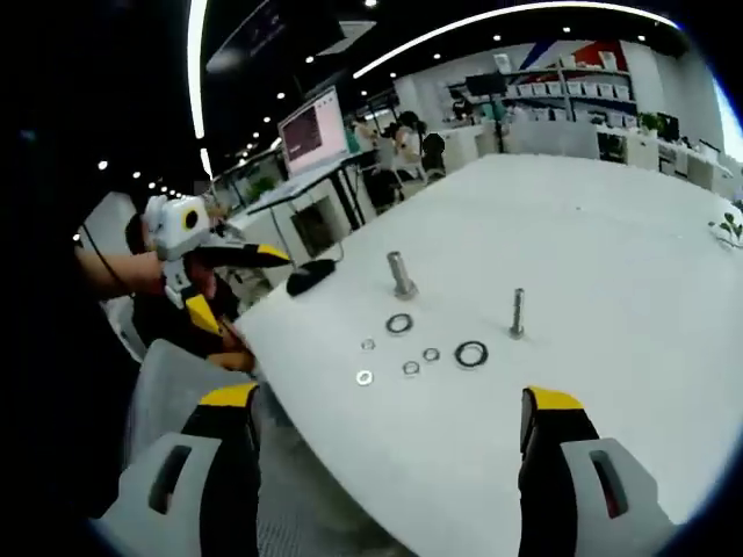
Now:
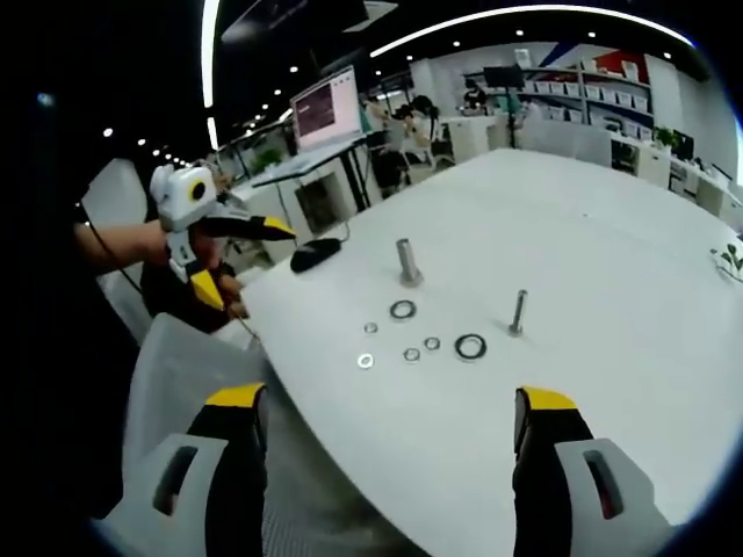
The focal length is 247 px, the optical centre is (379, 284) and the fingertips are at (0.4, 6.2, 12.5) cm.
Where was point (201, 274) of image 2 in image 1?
[196, 298]
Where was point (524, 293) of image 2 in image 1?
[520, 291]
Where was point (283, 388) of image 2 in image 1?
[283, 409]
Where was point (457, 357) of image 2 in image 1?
[458, 366]
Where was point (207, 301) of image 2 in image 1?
[203, 326]
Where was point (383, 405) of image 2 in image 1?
[384, 421]
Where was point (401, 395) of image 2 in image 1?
[401, 409]
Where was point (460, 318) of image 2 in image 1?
[458, 326]
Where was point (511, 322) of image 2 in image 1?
[511, 324]
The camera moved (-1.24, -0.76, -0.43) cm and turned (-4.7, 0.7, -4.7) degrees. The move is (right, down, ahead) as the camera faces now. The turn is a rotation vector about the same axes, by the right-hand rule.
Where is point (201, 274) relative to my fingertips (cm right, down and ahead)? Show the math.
Match in image 1: (196, 298)
Lens distortion: too large to triangulate
Estimated depth ≈ 20.9 cm
Right of the camera ≈ -18.6 cm
Down from the camera ≈ -1.0 cm
From the fingertips = (right, down, depth) - fingertips = (-18.6, -1.0, 20.9) - (0.4, 6.2, 12.5) = (-19.0, -7.2, 8.4) cm
Is that point where the fingertips would close? no
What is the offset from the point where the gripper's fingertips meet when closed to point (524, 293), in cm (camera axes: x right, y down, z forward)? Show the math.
Match in image 1: (520, 291)
Lens distortion: too large to triangulate
Estimated depth ≈ 21.0 cm
Right of the camera ≈ 14.0 cm
Down from the camera ≈ 0.9 cm
From the fingertips = (right, down, depth) - fingertips = (14.0, 0.9, 21.0) - (0.4, 6.2, 12.5) = (13.6, -5.3, 8.5) cm
Is that point where the fingertips would close? no
